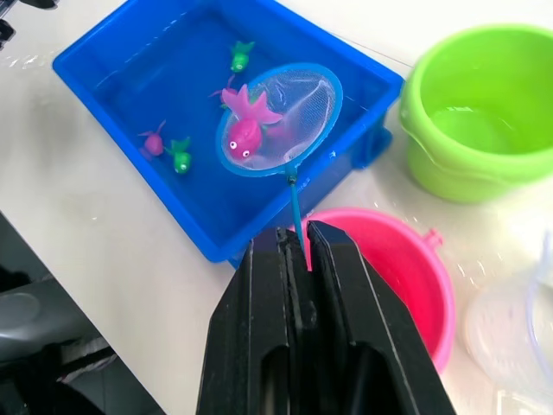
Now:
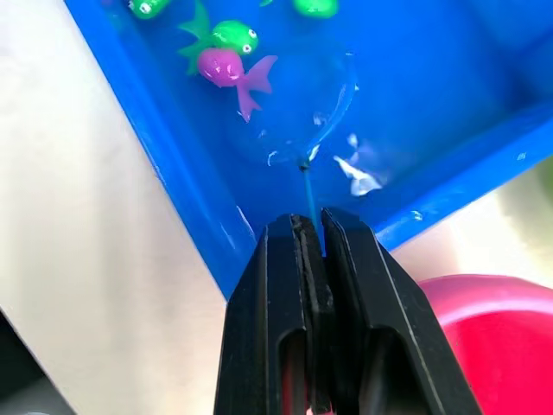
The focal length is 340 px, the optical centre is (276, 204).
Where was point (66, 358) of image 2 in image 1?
[166, 340]
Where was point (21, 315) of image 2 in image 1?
[138, 320]
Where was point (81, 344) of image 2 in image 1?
[173, 330]
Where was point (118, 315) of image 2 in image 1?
[191, 307]
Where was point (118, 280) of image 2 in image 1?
[188, 287]
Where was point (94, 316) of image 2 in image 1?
[178, 311]
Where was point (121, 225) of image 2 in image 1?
[185, 256]
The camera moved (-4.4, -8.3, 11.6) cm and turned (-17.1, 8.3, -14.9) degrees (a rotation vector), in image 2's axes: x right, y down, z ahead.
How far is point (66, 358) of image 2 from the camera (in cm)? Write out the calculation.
Same point in image 1: (166, 340)
Lens distortion: small
Corrected for the turn = (166, 340) rotated by (17.1, -8.3, 14.9) degrees = (98, 199)
Shift in y = 199 - 358 = -159 px
Pixels from centre = 199 - 204 = -5 px
Depth = (focal length * move down - pixels from centre * move ahead) / shift = (340 * (-8.3) - (-5) * 11.6) / (-159) = (-2822 - (-58)) / (-159) = -2764 / (-159) = 17.4 cm
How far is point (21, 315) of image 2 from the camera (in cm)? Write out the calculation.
Same point in image 1: (138, 320)
Lens distortion: too large to triangulate
Depth ≈ 17.5 cm
